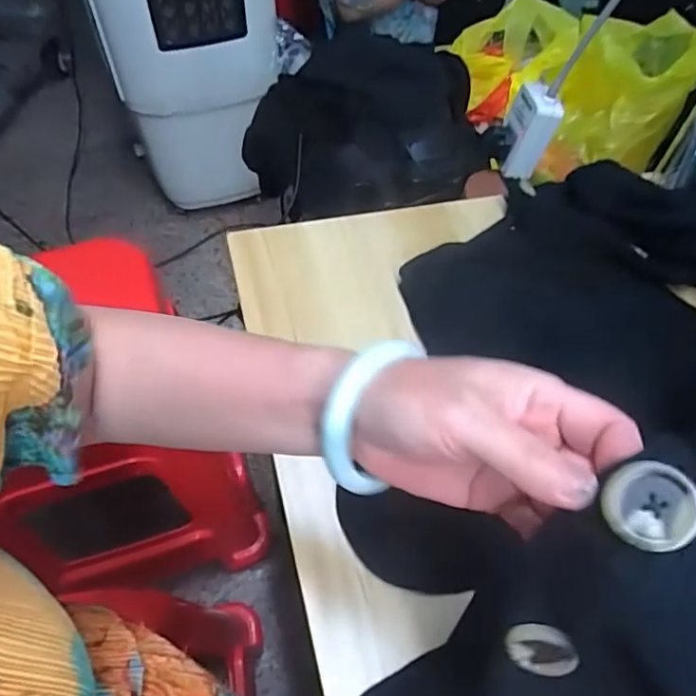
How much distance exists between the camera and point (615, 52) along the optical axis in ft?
2.446

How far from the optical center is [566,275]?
1.828 ft

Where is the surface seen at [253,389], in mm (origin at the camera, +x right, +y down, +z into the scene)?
(-46, 21, 269)

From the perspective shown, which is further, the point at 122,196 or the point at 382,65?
the point at 122,196

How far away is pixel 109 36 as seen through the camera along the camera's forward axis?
117.3cm

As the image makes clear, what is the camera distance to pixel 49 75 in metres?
1.740

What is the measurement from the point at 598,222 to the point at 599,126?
25.4 cm

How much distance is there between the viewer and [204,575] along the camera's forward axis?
0.993 m

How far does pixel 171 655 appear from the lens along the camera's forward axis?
436mm

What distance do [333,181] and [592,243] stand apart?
38.9cm

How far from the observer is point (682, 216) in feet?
1.653

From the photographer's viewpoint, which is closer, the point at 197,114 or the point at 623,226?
the point at 623,226

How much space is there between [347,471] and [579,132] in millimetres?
676

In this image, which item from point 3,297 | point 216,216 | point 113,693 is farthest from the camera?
point 216,216

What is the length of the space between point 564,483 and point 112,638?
33.0 cm

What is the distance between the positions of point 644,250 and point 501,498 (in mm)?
394

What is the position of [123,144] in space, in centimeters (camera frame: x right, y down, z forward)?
(-65.7, -58.9, 171.3)

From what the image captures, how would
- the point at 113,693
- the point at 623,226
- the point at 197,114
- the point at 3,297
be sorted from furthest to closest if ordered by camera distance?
the point at 197,114 → the point at 623,226 → the point at 113,693 → the point at 3,297

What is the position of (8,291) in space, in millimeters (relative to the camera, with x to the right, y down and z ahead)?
(-119, -19, 200)

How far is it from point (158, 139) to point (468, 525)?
1.249 m

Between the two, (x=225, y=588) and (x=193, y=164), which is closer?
(x=225, y=588)

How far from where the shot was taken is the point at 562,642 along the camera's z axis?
20.3 centimetres

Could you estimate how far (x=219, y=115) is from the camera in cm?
126.1
